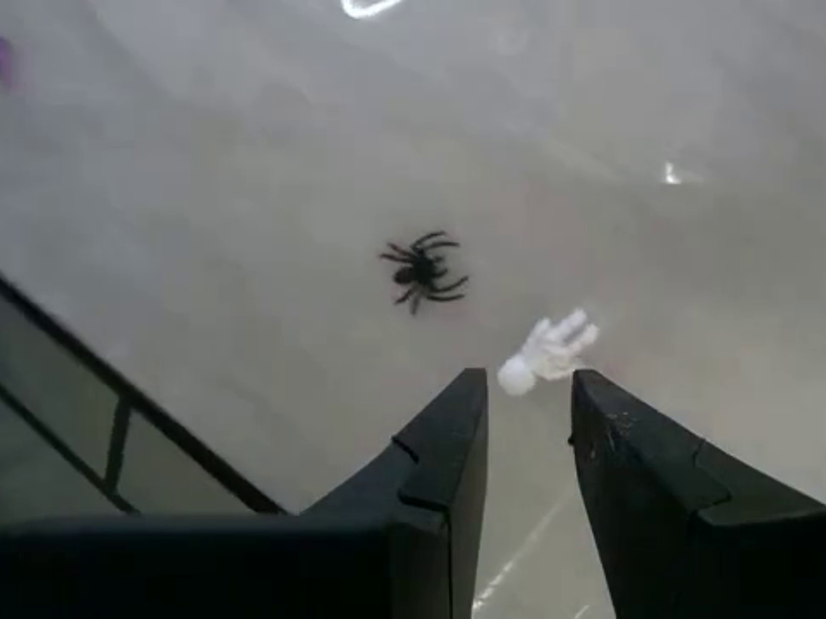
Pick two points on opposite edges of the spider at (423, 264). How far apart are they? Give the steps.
Actual span ≈ 2.1 cm
Endpoints: (416, 240), (434, 299)
Span in the image = sqrt((434 - 416)^2 + (299 - 240)^2) = 62 px
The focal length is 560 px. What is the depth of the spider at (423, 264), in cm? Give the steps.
Distance from the camera = focal length * actual span / span in the image = 560 * 2.1 / 62 = 19.0 cm
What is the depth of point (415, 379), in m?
0.207
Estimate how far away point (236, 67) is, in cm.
20.3
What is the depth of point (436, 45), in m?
0.169
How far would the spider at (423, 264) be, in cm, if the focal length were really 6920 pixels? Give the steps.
Distance from the camera = focal length * actual span / span in the image = 6920 * 2.1 / 62 = 234.4 cm
